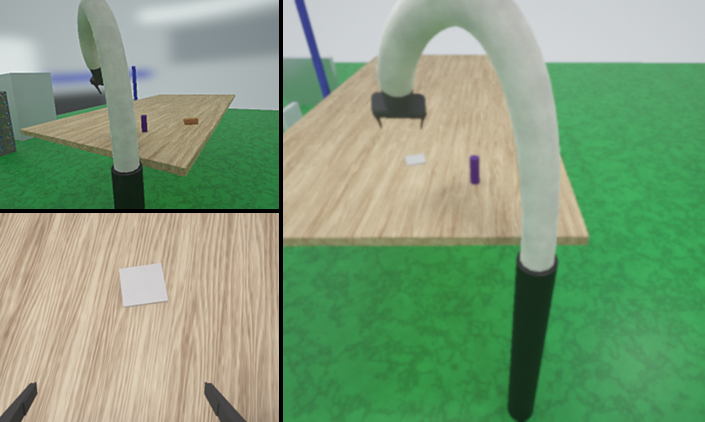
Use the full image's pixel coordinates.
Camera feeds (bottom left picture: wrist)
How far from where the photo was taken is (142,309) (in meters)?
0.39

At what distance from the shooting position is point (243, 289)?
1.290ft

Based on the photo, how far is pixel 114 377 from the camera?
0.35 metres

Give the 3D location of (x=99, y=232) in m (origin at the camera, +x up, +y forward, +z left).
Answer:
(0.132, 0.442, 0.062)

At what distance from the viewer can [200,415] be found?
333 millimetres

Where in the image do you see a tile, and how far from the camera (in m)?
[143,285], 0.396 m

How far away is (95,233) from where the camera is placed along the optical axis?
442 mm

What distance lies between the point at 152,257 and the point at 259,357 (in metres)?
0.19

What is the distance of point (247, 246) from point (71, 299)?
25.9cm

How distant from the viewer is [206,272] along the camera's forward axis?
1.333ft

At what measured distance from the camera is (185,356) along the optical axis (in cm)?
36.1

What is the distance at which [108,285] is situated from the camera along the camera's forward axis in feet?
1.33

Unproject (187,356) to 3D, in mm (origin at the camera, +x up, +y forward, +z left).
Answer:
(-47, 360, -58)
